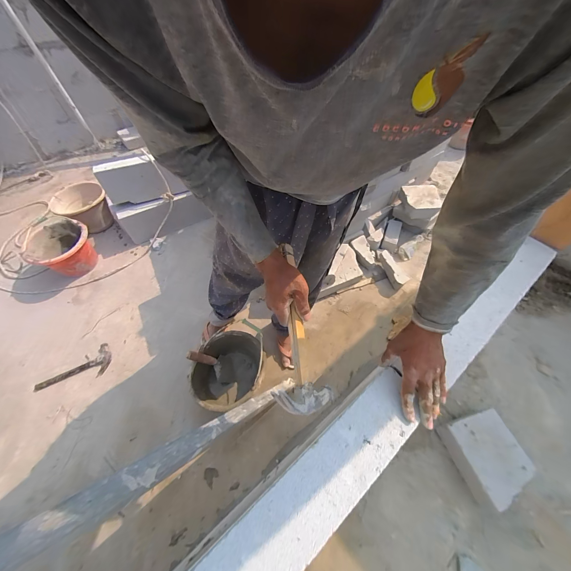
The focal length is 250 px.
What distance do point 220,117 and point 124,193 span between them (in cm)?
138.3

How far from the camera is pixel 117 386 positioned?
1082 mm

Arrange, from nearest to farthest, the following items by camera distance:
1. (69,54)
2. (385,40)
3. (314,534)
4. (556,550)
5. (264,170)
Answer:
(385,40)
(264,170)
(314,534)
(556,550)
(69,54)

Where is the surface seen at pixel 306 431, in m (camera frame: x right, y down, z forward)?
(0.082, 0.571, 0.972)

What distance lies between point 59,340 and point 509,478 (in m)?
1.895

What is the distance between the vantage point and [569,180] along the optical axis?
23.9 centimetres

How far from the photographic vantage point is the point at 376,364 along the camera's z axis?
1.103 m

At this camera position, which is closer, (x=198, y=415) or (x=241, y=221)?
(x=241, y=221)

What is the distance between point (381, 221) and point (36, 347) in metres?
1.969

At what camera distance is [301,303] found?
1.435ft

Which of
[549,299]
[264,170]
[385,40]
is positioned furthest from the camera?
[549,299]

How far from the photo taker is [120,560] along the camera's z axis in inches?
31.24

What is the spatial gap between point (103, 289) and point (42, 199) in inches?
44.88

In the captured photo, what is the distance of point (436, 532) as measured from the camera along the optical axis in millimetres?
823

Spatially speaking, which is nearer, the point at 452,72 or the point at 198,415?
the point at 452,72

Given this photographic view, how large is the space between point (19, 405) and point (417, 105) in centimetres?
157.5

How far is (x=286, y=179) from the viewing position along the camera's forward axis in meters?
0.297

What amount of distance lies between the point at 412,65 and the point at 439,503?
1.224 meters

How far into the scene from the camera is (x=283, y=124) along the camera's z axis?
20.6cm

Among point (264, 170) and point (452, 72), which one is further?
point (264, 170)

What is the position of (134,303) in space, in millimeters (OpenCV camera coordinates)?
(-783, 94, 1292)

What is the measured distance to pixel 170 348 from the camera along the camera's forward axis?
1162 millimetres

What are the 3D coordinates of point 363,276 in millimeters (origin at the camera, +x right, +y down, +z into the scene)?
(432, -51, 1377)
